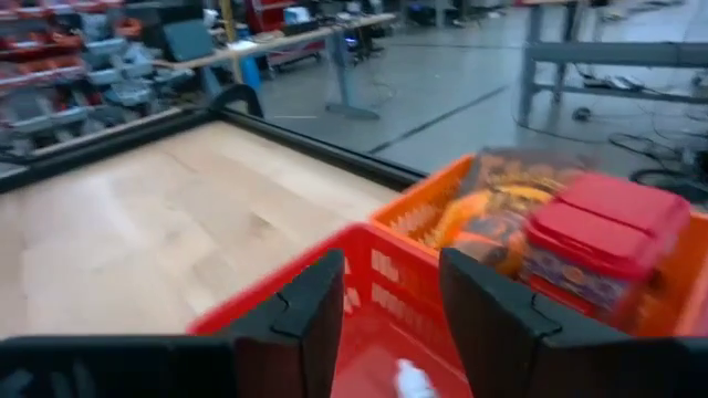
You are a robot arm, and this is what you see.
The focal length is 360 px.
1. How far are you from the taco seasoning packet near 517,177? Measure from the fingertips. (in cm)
Looks like 16.8 centimeters.
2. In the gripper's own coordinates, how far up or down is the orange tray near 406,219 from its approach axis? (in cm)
It's 3.8 centimeters down in the gripper's frame.
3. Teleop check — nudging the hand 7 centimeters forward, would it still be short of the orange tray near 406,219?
Yes.
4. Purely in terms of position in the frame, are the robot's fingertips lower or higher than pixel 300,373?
The robot's fingertips are higher in the frame.
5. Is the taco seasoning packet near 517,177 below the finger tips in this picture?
No.
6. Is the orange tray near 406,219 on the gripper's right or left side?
My answer: right.
